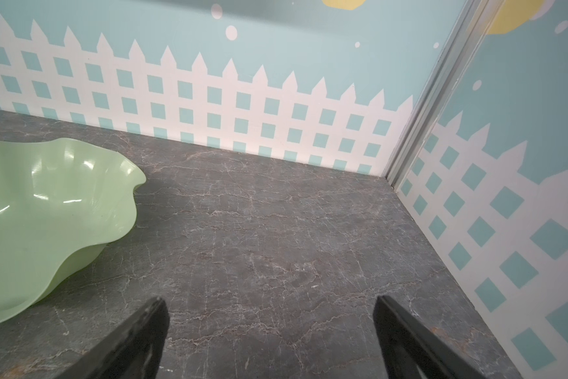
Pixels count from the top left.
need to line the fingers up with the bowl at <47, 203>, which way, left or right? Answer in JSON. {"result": "left"}
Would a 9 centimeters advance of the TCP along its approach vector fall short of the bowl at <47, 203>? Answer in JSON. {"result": true}
